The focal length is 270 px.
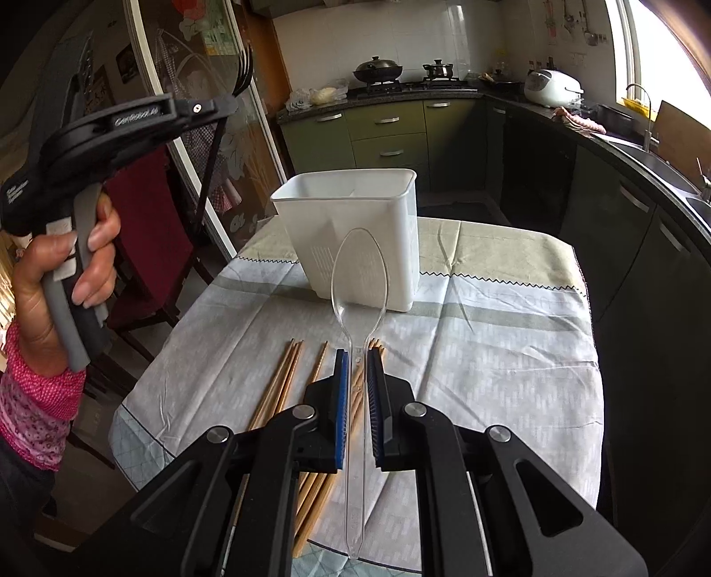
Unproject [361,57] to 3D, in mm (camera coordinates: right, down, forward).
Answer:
(61, -1719, 1442)

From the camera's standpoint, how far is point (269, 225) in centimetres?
55.6

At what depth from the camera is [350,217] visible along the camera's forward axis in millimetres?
243

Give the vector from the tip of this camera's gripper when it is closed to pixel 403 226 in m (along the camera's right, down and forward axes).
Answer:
(0.043, -0.096, 0.106)

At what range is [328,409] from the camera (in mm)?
82

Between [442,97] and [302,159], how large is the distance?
3.138ft

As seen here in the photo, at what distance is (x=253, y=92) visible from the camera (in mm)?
1102

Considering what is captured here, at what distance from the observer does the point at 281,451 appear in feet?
0.20

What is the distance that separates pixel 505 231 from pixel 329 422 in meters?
0.43

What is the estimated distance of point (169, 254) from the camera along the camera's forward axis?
1.02 m

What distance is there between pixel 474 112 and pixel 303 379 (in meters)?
1.73

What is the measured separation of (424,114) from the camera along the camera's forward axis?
1.33 m

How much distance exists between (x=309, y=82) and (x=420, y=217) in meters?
1.90

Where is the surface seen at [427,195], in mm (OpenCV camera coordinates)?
(517, -680, 1767)

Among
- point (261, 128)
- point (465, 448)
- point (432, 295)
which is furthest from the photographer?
point (261, 128)

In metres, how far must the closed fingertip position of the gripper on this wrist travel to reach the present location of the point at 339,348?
0.19

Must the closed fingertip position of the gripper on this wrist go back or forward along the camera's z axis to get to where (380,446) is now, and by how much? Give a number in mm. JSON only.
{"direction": "back", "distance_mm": 62}

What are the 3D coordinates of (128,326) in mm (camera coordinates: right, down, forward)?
(-1058, 160, 962)

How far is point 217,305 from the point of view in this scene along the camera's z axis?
0.41 meters

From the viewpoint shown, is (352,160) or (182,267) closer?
(182,267)

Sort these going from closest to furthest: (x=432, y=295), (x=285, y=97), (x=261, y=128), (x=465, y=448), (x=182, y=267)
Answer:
(x=465, y=448) < (x=432, y=295) < (x=182, y=267) < (x=261, y=128) < (x=285, y=97)

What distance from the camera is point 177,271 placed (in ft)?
3.54

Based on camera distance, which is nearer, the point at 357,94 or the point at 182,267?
the point at 182,267

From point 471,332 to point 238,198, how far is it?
1063 millimetres

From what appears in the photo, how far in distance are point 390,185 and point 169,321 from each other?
114.8cm

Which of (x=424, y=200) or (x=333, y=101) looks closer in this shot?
(x=333, y=101)

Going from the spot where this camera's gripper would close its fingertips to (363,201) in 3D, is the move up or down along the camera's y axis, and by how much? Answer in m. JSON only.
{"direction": "up", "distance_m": 0.114}
